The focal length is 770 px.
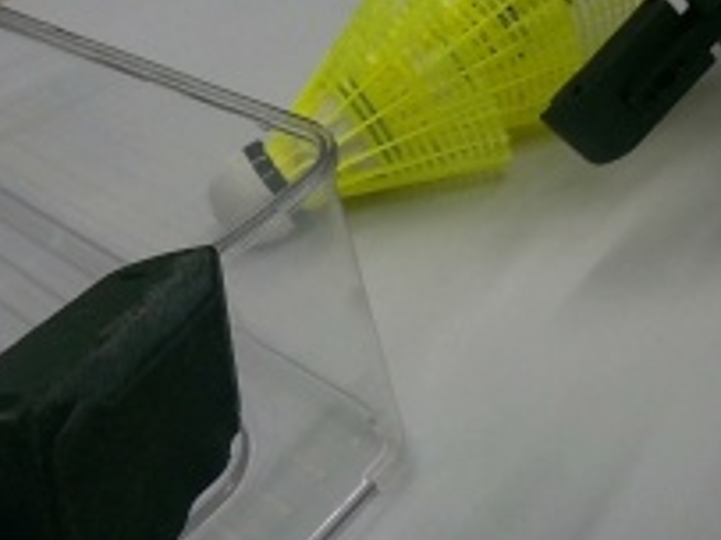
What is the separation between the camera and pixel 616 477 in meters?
0.152

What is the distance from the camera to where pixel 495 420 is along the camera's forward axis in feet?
0.560

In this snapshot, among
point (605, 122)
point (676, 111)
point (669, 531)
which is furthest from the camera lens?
point (676, 111)

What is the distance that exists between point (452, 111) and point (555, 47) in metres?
0.038

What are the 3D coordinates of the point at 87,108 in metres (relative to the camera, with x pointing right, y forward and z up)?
(-0.056, 0.180, 0.034)

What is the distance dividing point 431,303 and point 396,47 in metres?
0.081

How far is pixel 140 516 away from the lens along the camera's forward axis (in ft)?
0.258

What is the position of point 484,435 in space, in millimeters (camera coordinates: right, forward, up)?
(28, 169, -37)

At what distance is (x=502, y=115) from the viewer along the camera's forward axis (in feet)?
0.781

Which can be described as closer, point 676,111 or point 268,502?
point 268,502

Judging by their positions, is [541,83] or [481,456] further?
[541,83]

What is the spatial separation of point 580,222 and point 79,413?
0.171 m

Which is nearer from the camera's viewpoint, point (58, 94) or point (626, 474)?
point (626, 474)

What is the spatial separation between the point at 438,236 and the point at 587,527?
0.103m

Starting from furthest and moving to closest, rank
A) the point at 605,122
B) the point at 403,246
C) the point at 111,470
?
the point at 403,246 → the point at 605,122 → the point at 111,470

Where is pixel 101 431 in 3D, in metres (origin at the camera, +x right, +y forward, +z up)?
(-0.023, 0.073, -0.015)

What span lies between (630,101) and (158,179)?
0.362 ft

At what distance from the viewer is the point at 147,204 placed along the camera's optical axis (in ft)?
0.637

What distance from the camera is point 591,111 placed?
18.5 cm

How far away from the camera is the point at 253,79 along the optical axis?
0.323 m

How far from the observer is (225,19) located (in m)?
0.373

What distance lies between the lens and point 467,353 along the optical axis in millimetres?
188

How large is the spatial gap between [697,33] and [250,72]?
0.640ft
